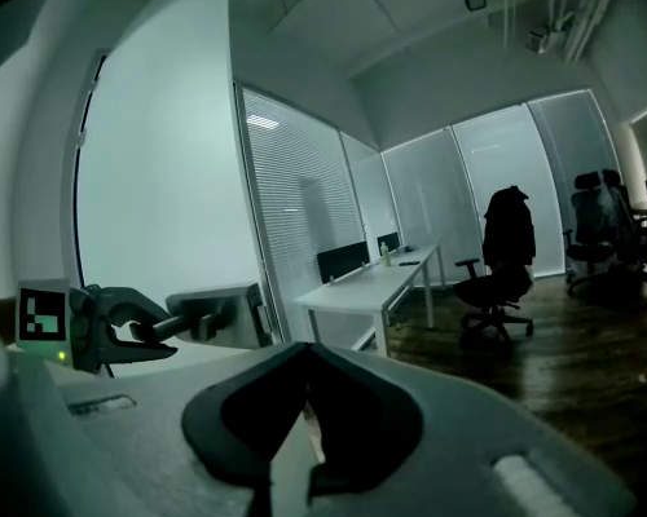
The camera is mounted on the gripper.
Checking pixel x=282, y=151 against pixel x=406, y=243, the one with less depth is pixel x=282, y=151.
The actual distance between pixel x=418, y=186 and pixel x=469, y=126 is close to 1.12 m.
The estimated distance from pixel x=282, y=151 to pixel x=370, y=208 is 1.28 m.
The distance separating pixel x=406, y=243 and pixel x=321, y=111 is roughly 2.19 m.
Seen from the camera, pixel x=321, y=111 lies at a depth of 1.73 m.
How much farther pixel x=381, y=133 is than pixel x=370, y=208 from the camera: 0.39 m.
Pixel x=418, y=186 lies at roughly 2.61 m from the camera.
